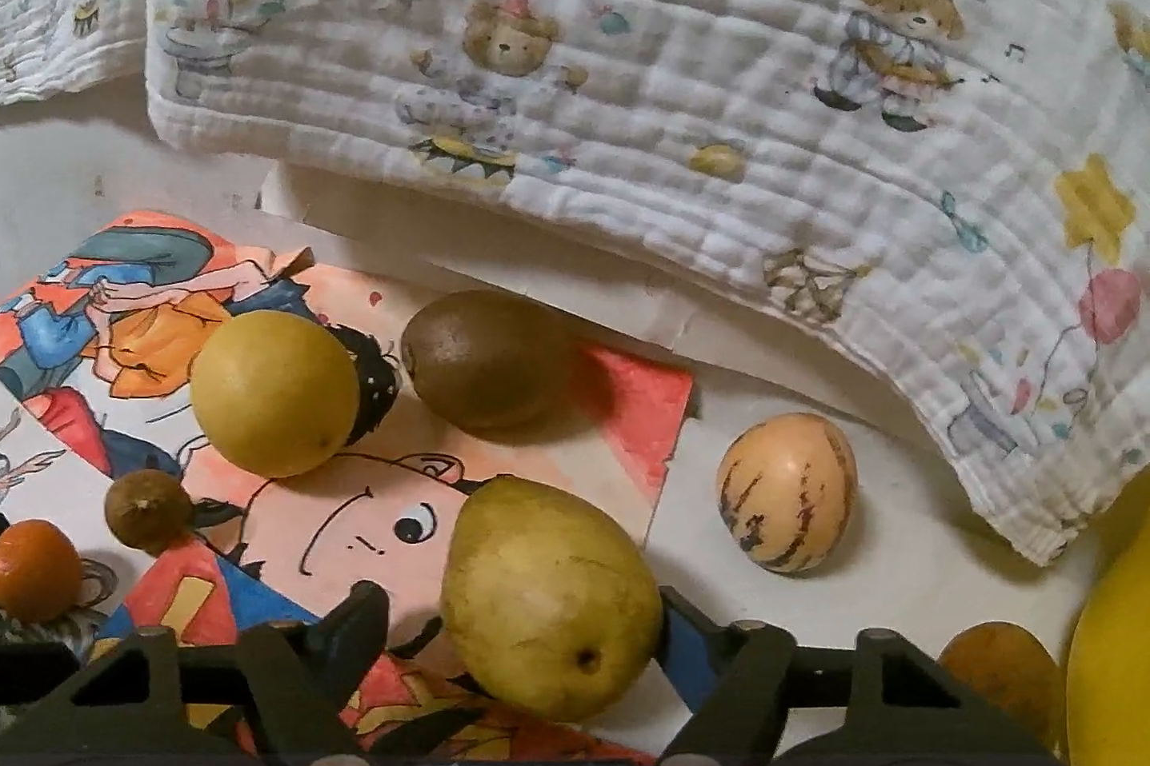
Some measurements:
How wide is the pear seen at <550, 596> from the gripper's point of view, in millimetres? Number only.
55

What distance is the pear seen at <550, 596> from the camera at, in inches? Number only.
5.0

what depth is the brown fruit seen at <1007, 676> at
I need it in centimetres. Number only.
12.5

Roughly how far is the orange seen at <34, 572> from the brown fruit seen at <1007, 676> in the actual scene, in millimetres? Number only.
294

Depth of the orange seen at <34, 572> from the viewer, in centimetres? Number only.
13.4

